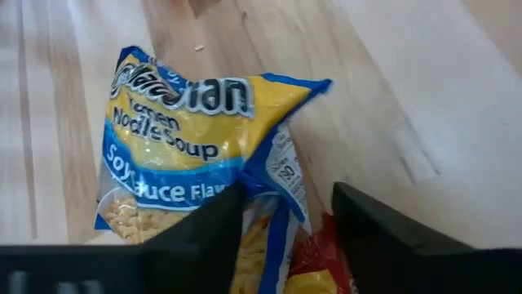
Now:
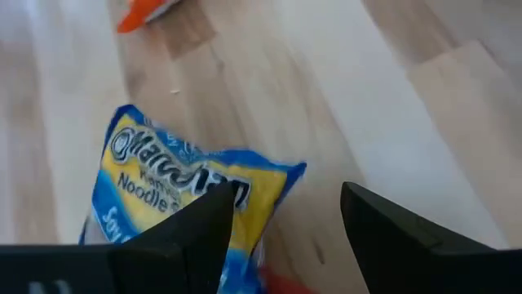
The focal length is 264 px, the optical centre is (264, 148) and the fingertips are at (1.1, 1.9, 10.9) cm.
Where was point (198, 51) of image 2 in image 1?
[221, 4]
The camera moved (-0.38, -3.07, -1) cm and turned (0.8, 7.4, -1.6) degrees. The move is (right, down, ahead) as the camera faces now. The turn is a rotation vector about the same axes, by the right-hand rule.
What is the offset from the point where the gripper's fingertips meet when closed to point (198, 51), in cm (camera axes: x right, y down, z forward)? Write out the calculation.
Match in image 1: (221, 4)
Lens distortion: small
Corrected for the turn = (221, 4) rotated by (-0.8, -7.4, 1.6) degrees = (190, 3)
Parallax in y = 3 - 51 = -48 px
Pixels from centre = 3 - 148 = -145 px
Depth = (focal length * move down - pixels from centre * move ahead) / parallax = (264 * (-3.07) - (-145) * (-1)) / (-48) = (-810.48 - 145) / (-48) = -955.48 / (-48) = 19.9 cm
Right of the camera = (x - centre x) * depth / focal length = (198 - 264) * 19.9 / 264 = -5.0 cm
Down from the camera = (y - centre y) * depth / focal length = (51 - 148) * 19.9 / 264 = -7.3 cm
From the fingertips = (right, down, depth) - fingertips = (-5.0, -7.3, 19.9) - (1.1, 1.9, 10.9) = (-6.1, -9.2, 9.0) cm
Would closing now pinch that exact spot? no
